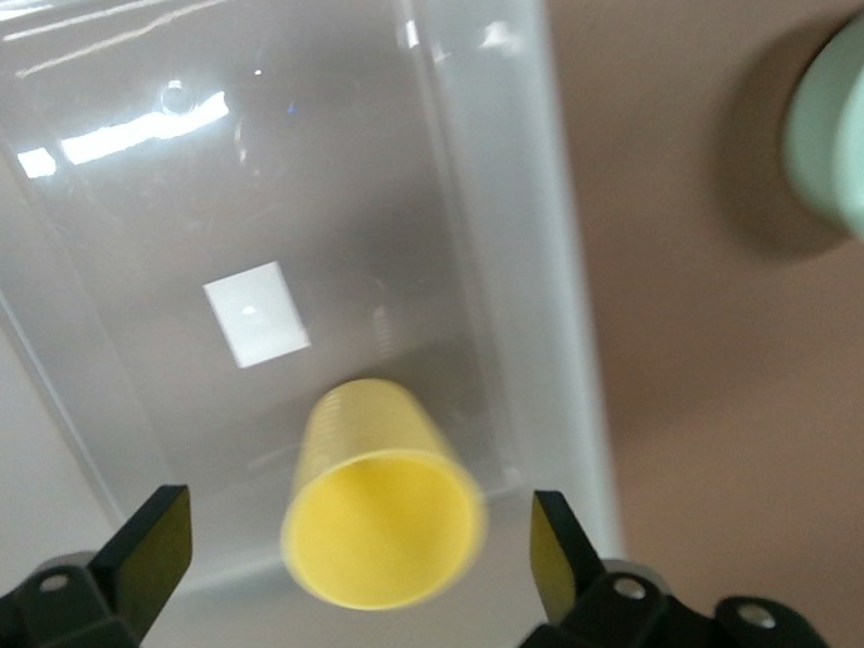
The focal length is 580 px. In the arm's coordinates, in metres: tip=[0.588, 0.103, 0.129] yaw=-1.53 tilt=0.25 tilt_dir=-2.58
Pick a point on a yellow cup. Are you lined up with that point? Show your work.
Yellow cup: at (384, 527)
Where the gripper would land: (344, 349)
Error right in the picture: about 0.012 m
Error up in the picture: about -0.067 m
Picture right, in the arm's axes = (cos(yaw), sin(yaw)) = (cos(-1.53), sin(-1.53)) = (0.041, -0.999)
Picture up, in the arm's axes = (-sin(yaw), cos(yaw)) = (0.999, 0.041)
Move = error right * picture right + error up * picture up = 0.012 * (0.041, -0.999) + (-0.067) * (0.999, 0.041) = (-0.066, -0.015) m
Goal = tip + move = (0.588, 0.103) + (-0.066, -0.015) = (0.522, 0.088) m
Distance to move = sqrt((-0.066)^2 + (-0.015)^2) = 0.068 m
Lined up (within 0.02 m)? 0.068 >= 0.02, so no
